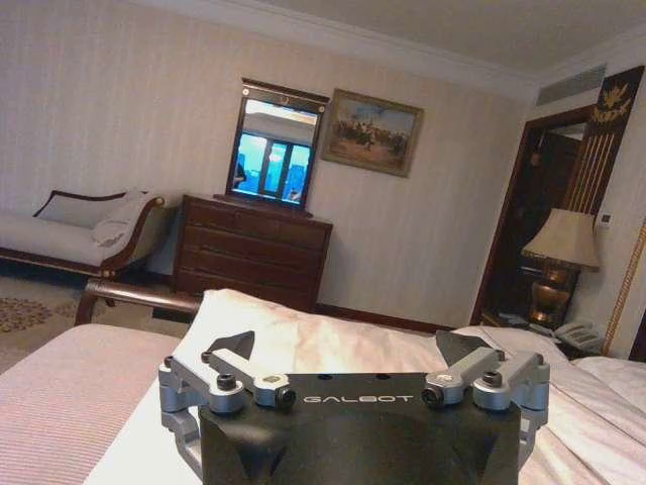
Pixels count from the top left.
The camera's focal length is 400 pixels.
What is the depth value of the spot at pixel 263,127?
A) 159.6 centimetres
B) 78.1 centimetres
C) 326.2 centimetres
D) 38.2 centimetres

C)

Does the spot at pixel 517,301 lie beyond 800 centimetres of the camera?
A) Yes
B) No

B)

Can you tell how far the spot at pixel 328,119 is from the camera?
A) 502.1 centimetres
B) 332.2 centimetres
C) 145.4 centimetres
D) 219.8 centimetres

B)

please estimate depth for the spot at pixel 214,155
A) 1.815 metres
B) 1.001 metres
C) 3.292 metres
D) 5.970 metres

C)

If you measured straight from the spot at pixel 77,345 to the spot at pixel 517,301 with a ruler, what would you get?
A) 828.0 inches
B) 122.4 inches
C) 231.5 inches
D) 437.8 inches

B)

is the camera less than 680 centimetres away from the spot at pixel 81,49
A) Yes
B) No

A)

